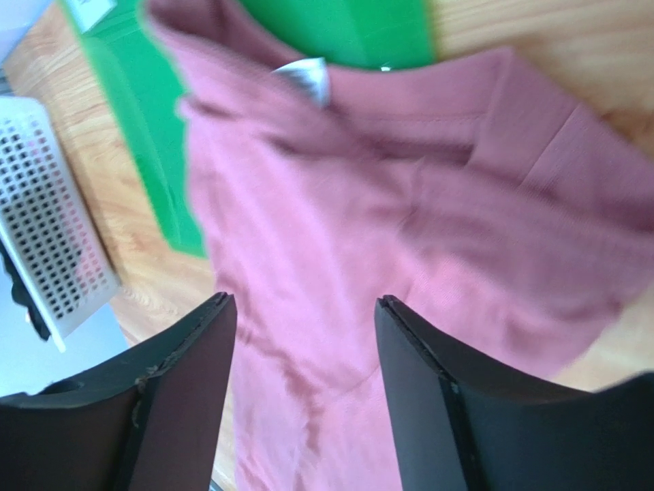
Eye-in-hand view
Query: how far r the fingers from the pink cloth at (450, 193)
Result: My estimate: 70 mm.
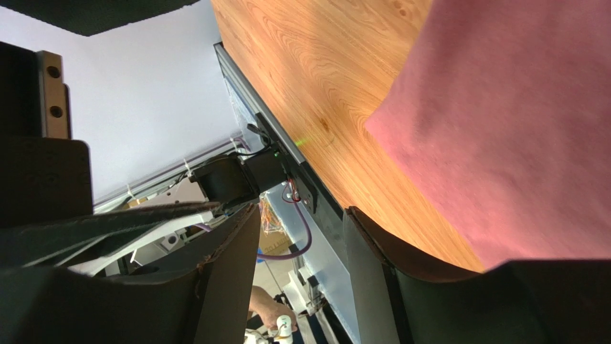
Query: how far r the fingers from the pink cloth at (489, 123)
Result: My estimate: 90 mm.
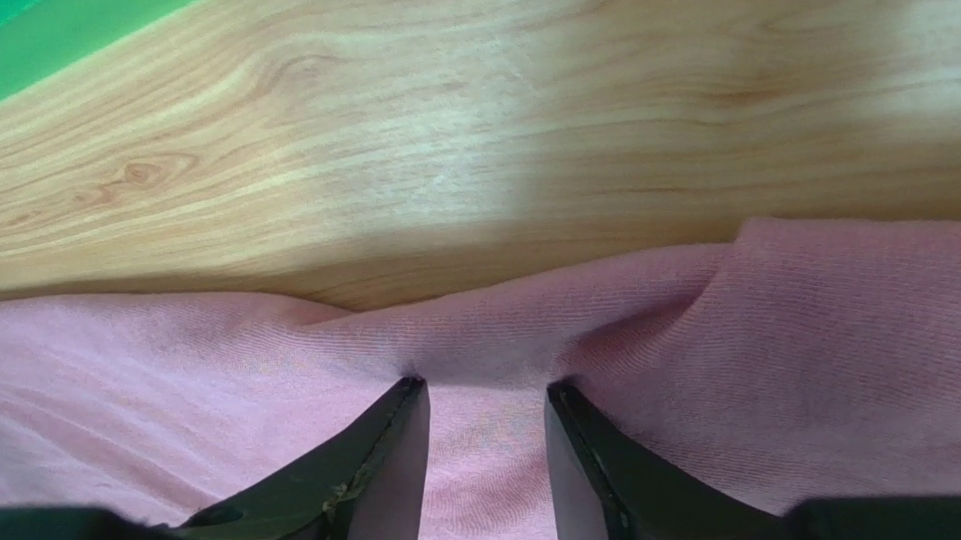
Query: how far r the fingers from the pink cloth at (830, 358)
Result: My estimate: 72 mm.
